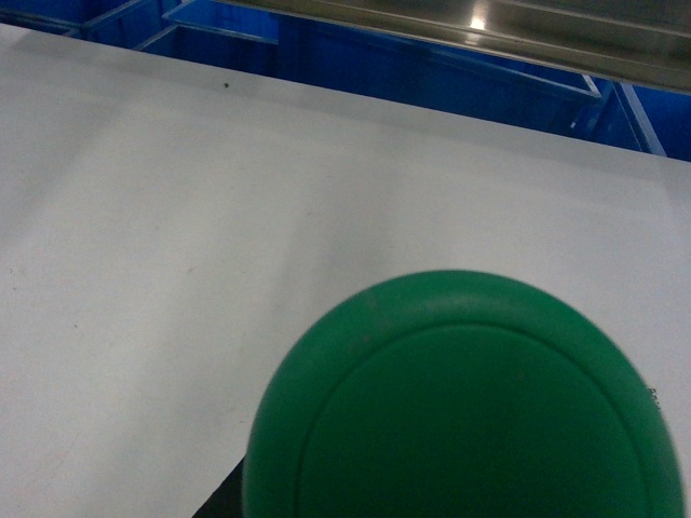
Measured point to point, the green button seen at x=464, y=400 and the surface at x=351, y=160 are 31 cm apart.
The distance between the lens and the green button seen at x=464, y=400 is 6 cm.
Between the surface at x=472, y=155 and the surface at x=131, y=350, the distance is 29 cm.
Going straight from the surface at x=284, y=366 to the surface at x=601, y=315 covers 28 cm.
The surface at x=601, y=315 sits 29 cm from the camera.
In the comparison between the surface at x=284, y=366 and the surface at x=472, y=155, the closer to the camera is the surface at x=284, y=366.
